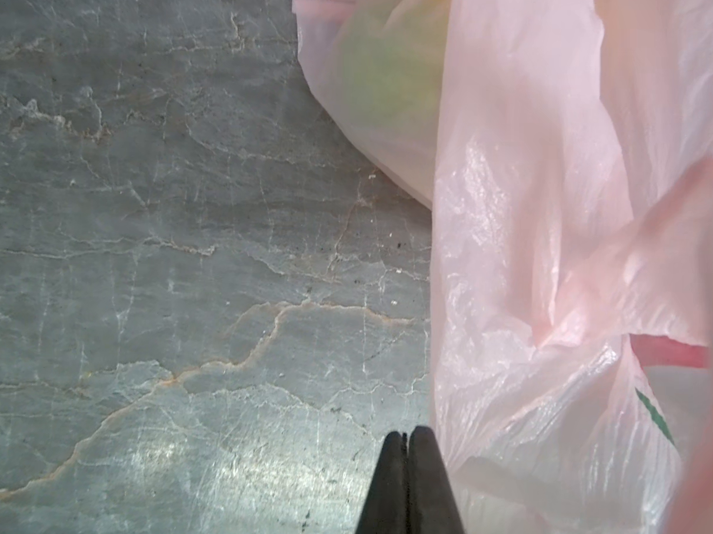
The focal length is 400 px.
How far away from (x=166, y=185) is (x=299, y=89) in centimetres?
9.3

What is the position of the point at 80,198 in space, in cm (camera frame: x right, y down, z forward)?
(-14.2, -3.5, 22.7)

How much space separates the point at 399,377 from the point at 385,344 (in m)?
0.021

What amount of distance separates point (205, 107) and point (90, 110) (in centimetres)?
5.7

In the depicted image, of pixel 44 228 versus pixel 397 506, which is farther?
pixel 44 228

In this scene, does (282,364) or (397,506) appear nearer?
(397,506)

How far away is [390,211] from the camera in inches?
9.97

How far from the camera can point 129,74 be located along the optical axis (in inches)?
9.11

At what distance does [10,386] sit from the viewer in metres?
0.222

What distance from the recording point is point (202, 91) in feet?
0.778

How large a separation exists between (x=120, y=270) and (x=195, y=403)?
7.7 centimetres

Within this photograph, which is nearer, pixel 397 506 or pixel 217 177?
pixel 397 506

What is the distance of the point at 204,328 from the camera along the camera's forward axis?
235 mm

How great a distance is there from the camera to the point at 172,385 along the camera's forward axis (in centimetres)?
23.2

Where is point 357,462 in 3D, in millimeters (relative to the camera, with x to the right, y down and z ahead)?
(3, 108, 247)

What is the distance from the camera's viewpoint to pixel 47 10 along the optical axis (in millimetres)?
226

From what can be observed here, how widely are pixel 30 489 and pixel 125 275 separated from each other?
10.1 centimetres

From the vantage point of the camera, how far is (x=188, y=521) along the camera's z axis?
0.762 ft

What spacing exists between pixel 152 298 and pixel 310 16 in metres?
0.183

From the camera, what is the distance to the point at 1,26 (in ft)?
0.731

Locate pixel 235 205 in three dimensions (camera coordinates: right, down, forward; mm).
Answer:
(-68, -35, 239)
